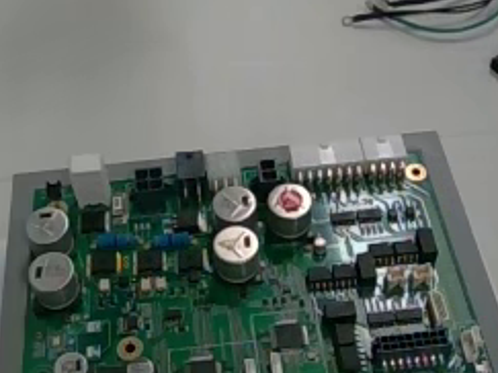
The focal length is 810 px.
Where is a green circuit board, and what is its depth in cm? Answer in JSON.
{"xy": [359, 345], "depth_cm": 29.7}
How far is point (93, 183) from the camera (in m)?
0.33
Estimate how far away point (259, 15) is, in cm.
65.7
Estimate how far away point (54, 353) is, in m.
0.30
